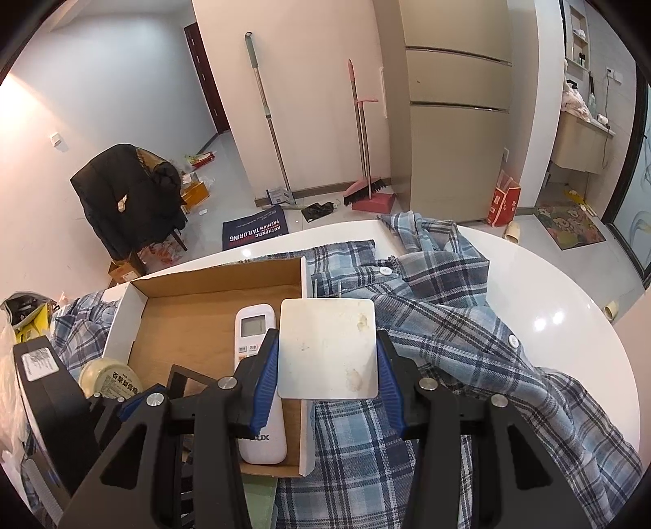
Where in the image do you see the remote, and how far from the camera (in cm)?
(254, 326), 21.6 cm

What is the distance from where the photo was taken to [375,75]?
103.5cm

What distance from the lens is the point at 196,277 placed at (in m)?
0.25

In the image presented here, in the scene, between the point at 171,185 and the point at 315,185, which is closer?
the point at 171,185

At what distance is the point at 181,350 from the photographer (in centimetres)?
22.6

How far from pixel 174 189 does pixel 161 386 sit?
1272 mm

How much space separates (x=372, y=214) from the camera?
1437 millimetres

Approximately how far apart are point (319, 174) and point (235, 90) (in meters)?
0.77

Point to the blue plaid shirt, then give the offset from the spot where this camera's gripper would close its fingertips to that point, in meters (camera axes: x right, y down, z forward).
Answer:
(468, 346), offset (0.102, 0.017, 0.023)

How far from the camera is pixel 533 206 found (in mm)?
1216

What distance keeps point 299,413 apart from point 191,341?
0.14 metres

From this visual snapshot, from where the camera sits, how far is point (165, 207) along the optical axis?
45.35 inches

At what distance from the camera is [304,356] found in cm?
10.7

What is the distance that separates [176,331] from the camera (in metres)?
0.24

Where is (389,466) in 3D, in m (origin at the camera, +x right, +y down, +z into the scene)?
(0.049, 0.146, 0.141)

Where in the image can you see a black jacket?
(126,195)

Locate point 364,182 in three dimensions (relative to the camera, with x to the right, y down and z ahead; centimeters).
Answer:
(22.8, -50.5, 134.9)

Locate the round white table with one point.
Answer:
[570, 309]

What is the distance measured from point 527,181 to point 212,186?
2.55m

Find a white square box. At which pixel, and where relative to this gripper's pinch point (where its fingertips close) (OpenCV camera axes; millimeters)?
[328, 350], offset (0, -1, -21)

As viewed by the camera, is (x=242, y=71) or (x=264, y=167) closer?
(x=242, y=71)

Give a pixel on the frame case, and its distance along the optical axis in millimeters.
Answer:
[183, 379], 194 millimeters

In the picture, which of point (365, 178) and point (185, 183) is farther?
point (185, 183)
